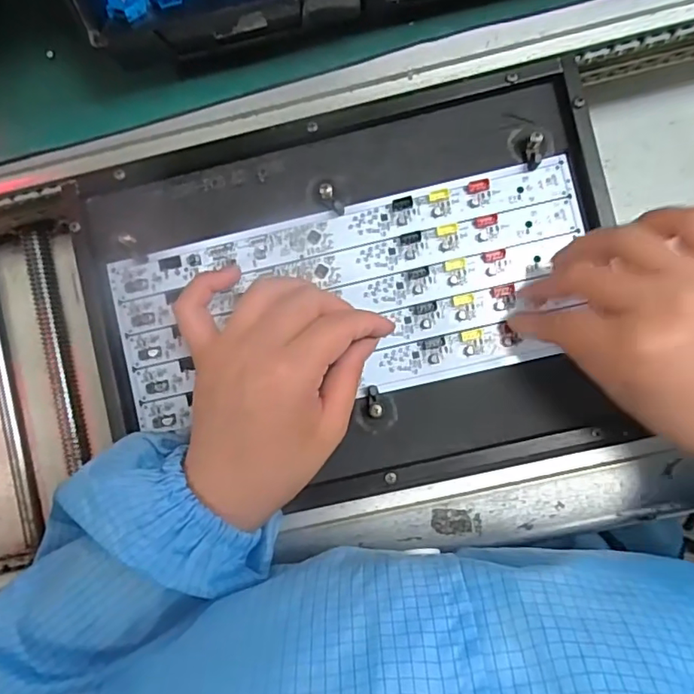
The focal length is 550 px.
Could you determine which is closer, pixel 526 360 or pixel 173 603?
pixel 173 603

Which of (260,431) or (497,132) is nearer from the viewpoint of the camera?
(260,431)

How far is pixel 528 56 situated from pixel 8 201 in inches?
13.93

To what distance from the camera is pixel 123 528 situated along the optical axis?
26.8 cm

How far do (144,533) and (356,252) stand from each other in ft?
0.659

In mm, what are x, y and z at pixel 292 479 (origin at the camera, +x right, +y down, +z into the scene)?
(-28, 69, 286)

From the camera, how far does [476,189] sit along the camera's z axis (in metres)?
0.346

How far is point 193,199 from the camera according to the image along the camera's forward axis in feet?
1.174

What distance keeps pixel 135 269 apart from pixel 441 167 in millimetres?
207

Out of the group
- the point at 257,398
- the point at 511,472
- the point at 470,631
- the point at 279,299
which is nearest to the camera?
the point at 470,631

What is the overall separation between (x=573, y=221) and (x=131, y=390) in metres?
0.299

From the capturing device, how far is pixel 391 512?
0.335 metres

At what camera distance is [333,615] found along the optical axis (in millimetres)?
218

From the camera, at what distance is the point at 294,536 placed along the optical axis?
1.096 ft

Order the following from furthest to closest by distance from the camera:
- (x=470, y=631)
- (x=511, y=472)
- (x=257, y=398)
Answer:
(x=511, y=472)
(x=257, y=398)
(x=470, y=631)

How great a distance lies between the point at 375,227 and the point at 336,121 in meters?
0.071

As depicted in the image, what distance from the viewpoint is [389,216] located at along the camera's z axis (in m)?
0.350

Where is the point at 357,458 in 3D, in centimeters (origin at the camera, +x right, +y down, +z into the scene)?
(0.6, 6.9, 34.2)

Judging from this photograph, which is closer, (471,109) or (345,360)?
(345,360)

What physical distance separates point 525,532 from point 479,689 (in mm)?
149

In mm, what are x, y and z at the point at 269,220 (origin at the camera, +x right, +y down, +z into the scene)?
(-50, -82, 356)

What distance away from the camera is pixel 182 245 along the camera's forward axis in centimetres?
35.9

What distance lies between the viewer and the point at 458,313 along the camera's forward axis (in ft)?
1.126
